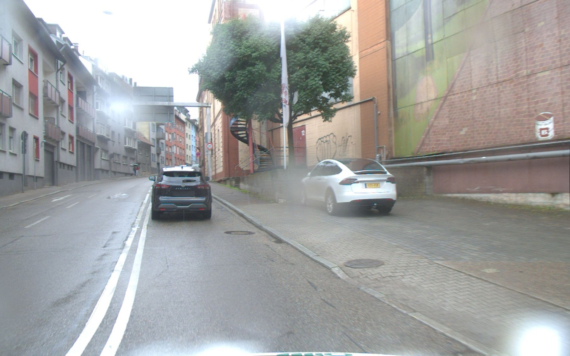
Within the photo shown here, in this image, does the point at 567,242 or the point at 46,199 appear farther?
the point at 46,199

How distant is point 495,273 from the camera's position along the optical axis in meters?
7.35

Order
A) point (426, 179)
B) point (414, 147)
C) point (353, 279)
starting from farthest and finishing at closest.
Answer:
point (414, 147) > point (426, 179) > point (353, 279)

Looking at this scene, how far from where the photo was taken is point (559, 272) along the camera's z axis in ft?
24.9

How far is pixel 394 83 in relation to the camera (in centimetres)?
2359

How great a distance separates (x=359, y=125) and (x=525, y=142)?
397 inches

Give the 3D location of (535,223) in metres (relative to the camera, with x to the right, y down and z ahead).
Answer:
(6.74, 1.26, 13.14)

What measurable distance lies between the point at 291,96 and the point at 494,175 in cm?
979

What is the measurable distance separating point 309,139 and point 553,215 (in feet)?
58.4

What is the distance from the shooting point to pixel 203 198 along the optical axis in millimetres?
14095

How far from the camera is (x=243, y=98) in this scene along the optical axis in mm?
20526

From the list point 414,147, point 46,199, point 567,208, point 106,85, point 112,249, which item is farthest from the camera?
point 106,85

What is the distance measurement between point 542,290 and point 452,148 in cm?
1449

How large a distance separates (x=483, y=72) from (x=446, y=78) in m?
1.93

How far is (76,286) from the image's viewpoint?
670cm

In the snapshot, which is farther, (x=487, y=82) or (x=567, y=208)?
(x=487, y=82)

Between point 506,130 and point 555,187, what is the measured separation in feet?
9.45

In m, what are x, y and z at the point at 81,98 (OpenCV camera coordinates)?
(-22.39, -7.87, 51.46)

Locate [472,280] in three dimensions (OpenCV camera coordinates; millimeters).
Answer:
(2673, 1466, 7001)

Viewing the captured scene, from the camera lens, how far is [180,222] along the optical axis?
1505cm

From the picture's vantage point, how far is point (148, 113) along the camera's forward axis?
4272 cm

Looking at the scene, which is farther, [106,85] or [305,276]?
[106,85]

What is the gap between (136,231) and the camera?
42.5 feet
